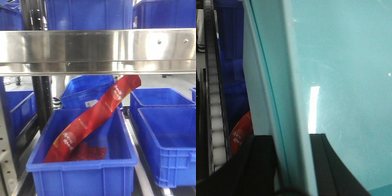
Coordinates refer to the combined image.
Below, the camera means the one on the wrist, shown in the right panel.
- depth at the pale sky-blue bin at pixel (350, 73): 0.22 m
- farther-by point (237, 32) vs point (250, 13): 0.47 m
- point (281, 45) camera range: 0.09 m
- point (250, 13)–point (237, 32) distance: 0.51 m
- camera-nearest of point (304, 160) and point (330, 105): point (304, 160)
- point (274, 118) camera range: 0.10 m
